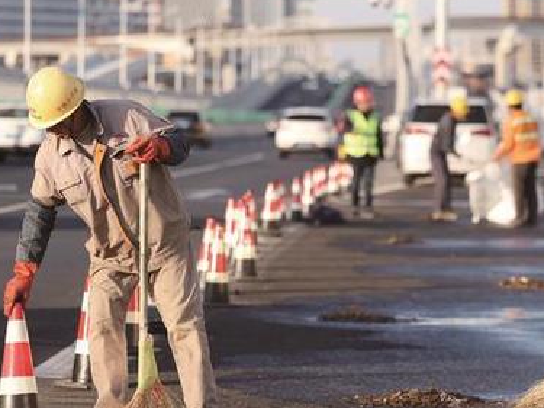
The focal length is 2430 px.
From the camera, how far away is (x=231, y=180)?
48.1 m

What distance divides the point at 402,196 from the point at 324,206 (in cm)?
1007

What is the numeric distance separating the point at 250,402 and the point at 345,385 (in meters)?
0.98

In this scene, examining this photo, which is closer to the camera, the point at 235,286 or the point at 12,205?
the point at 235,286

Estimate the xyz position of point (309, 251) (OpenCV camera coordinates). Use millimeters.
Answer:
(388, 493, 24986)

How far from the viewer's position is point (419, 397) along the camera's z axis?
1222 centimetres

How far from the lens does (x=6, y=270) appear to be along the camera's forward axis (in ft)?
70.2

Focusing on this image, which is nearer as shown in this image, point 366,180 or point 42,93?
point 42,93

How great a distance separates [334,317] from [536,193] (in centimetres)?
1422

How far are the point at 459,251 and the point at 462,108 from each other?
26.0ft

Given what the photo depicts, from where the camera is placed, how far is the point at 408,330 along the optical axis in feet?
53.6

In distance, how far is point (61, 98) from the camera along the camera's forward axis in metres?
10.0

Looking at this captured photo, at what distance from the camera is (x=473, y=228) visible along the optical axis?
30.4 meters

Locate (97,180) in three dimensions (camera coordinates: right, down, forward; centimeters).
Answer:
(-73, -10, 1025)

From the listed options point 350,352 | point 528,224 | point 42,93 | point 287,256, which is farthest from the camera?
point 528,224

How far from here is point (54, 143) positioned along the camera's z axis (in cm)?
1024

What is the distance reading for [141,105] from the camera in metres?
10.3

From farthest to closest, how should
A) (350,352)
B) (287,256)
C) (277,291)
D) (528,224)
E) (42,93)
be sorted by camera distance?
(528,224)
(287,256)
(277,291)
(350,352)
(42,93)

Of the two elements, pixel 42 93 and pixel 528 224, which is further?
pixel 528 224

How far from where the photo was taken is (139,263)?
10.3 m

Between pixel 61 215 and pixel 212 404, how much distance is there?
22216mm

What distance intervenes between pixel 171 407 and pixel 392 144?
2187 inches

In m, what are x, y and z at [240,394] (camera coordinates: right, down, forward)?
(-0.16, 0.97, 12.40)
